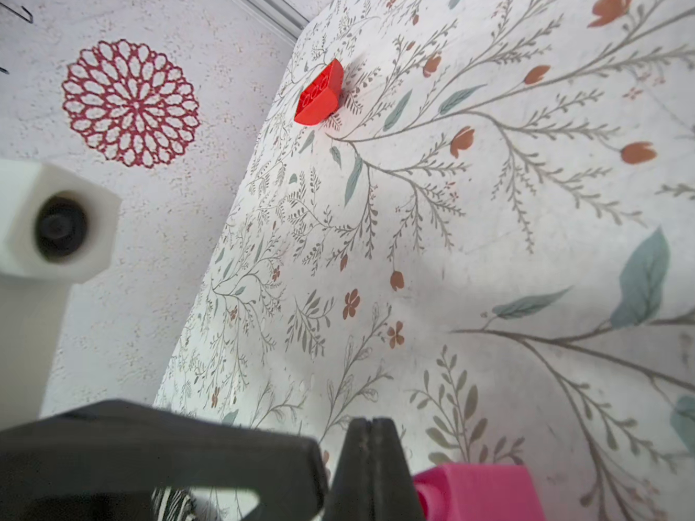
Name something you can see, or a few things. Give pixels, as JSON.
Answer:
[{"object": "pink brick", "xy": [482, 510]}]

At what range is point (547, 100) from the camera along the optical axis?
0.139m

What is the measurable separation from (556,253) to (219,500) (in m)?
0.280

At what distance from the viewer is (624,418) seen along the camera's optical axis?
0.091 meters

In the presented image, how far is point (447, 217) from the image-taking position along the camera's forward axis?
0.167 metres

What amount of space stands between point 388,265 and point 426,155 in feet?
0.205

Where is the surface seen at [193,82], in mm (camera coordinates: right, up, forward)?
(-246, 269, 571)

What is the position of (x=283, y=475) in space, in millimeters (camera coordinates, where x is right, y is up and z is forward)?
(-15, -48, 88)

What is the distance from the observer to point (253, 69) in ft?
1.992

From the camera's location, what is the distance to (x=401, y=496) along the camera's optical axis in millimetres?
68

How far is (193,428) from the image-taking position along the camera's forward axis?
0.095 meters

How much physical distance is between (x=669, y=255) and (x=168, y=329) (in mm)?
664

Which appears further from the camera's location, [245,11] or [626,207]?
[245,11]

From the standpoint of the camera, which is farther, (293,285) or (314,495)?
(293,285)

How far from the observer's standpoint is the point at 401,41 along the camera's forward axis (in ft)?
0.862

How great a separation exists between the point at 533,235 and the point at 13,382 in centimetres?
17.4

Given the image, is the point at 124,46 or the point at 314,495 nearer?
the point at 314,495

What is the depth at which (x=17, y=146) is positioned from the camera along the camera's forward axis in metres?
0.492
